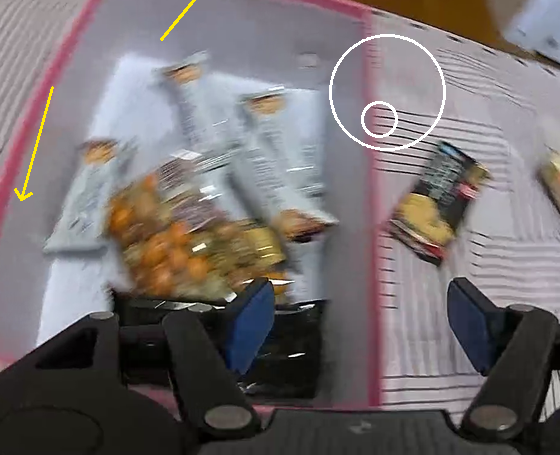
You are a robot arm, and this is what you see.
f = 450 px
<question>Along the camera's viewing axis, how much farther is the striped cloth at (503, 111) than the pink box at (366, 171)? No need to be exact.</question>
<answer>0.19 m</answer>
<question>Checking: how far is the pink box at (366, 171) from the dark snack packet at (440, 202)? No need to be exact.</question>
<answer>0.14 m</answer>
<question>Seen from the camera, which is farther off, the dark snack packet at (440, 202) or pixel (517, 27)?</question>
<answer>Pixel (517, 27)</answer>
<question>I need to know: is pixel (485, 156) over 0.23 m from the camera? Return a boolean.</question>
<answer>True</answer>
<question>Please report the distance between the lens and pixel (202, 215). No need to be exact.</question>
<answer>0.29 m</answer>
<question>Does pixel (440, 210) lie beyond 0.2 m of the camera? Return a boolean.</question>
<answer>True</answer>
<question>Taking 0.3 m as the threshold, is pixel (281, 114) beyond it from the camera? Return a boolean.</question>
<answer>True</answer>
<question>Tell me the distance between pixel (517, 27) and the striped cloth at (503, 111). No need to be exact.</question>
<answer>1.08 m</answer>
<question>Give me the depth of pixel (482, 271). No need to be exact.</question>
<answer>0.36 m</answer>
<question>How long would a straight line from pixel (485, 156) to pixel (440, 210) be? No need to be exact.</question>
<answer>0.11 m</answer>
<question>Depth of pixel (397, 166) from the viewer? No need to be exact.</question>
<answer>0.40 m</answer>
